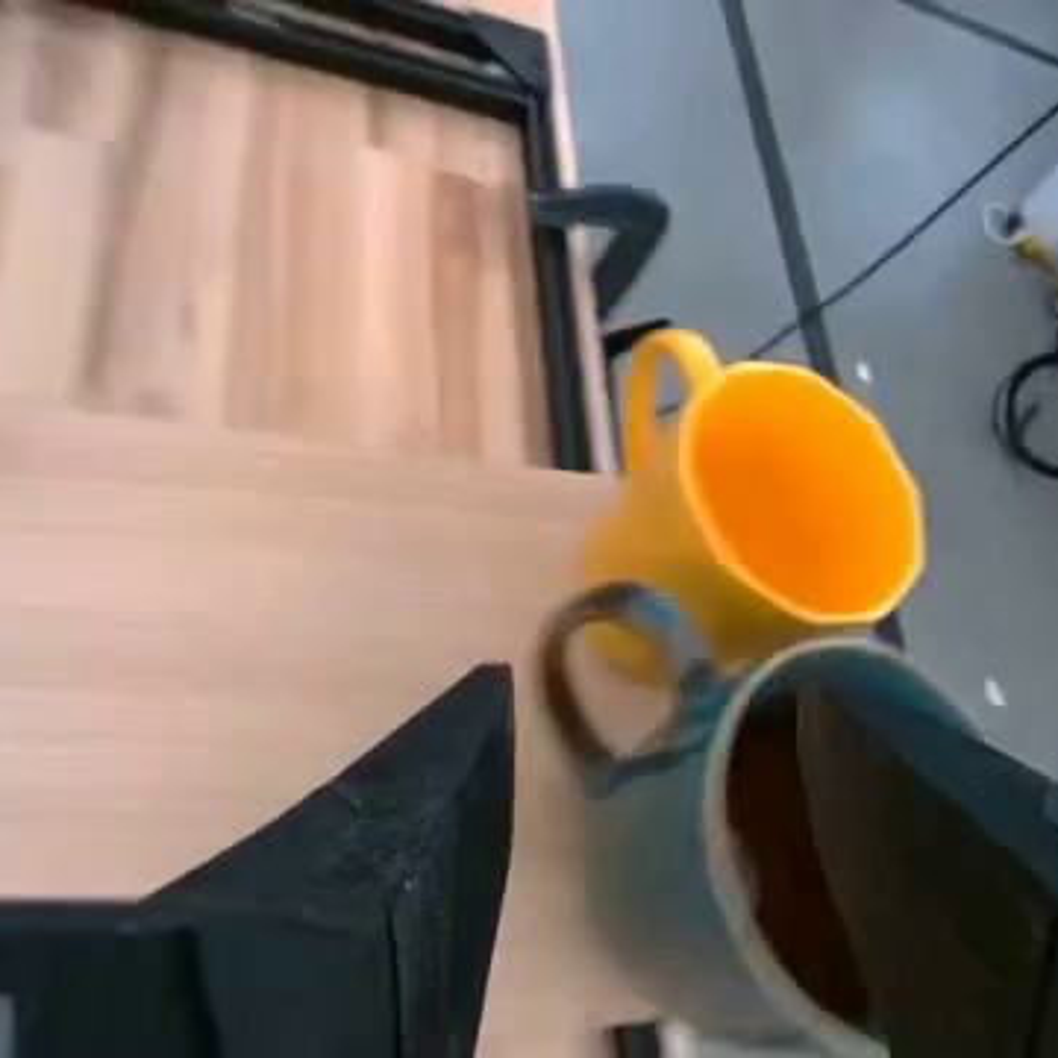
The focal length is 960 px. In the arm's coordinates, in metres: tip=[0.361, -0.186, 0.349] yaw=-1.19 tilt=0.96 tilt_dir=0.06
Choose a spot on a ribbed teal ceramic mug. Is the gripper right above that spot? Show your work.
Ribbed teal ceramic mug: pixel (680, 886)
Going straight down, the gripper lands at: (311, 935)
Gap right in the image ≈ 0.070 m
Gap up in the image ≈ 0.004 m
Image right, in the arm's axes = (cos(yaw), sin(yaw)) = (cos(-1.19), sin(-1.19)) = (0.372, -0.928)
Image up, in the arm's axes = (-sin(yaw), cos(yaw)) = (0.928, 0.372)
Move = gap right × image right + gap up × image up = 0.070 × (0.372, -0.928) + 0.004 × (0.928, 0.372) = (0.030, -0.063) m
Goal = tip + move = (0.361, -0.186) + (0.030, -0.063) = (0.391, -0.249) m
Length of the move = √(0.030² + (-0.063)²) = 0.070 m
Lined up (within 0.02 m)? 0.070 ≥ 0.02, so no
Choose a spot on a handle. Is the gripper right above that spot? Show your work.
Handle: pixel (627, 603)
Going straight down, the gripper lands at: (311, 935)
Gap right in the image ≈ 0.053 m
Gap up in the image ≈ 0.073 m
Image right, in the arm's axes = (cos(yaw), sin(yaw)) = (cos(-1.19), sin(-1.19)) = (0.372, -0.928)
Image up, in the arm's axes = (-sin(yaw), cos(yaw)) = (0.928, 0.372)
Move = gap right × image right + gap up × image up = 0.053 × (0.372, -0.928) + 0.073 × (0.928, 0.372) = (0.087, -0.022) m
Goal = tip + move = (0.361, -0.186) + (0.087, -0.022) = (0.448, -0.208) m
Length of the move = √(0.087² + (-0.022)²) = 0.090 m
Lined up (within 0.02 m)? 0.090 ≥ 0.02, so no
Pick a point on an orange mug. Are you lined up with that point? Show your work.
Orange mug: pixel (765, 524)
Going straight down, the gripper lands at: (311, 935)
Gap right in the image ≈ 0.130 m
Gap up in the image ≈ 0.139 m
Image right, in the arm's axes = (cos(yaw), sin(yaw)) = (cos(-1.19), sin(-1.19)) = (0.372, -0.928)
Image up, in the arm's axes = (-sin(yaw), cos(yaw)) = (0.928, 0.372)
Move = gap right × image right + gap up × image up = 0.130 × (0.372, -0.928) + 0.139 × (0.928, 0.372) = (0.177, -0.069) m
Goal = tip + move = (0.361, -0.186) + (0.177, -0.069) = (0.538, -0.255) m
Length of the move = √(0.177² + (-0.069)²) = 0.190 m
Lined up (within 0.02 m)? 0.190 ≥ 0.02, so no
